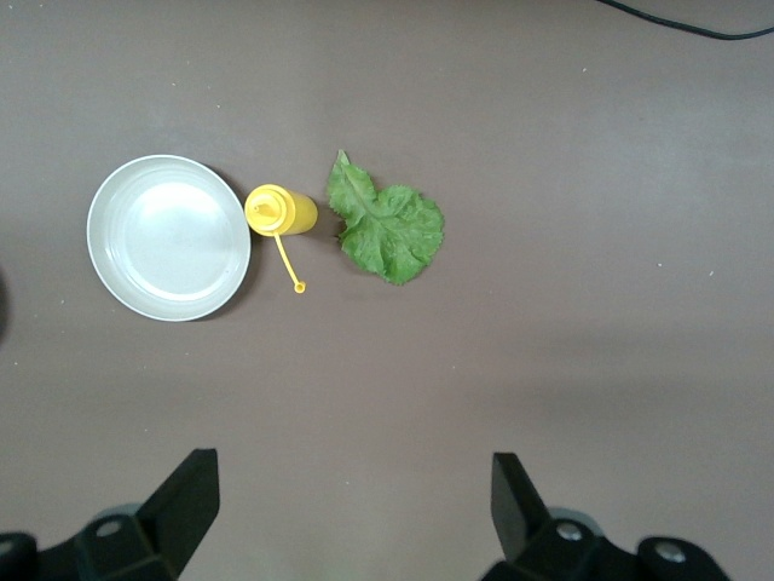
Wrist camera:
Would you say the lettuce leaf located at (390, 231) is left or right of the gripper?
right
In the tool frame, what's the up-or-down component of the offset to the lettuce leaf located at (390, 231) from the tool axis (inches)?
3.4 in up
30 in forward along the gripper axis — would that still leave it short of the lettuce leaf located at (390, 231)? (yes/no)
no
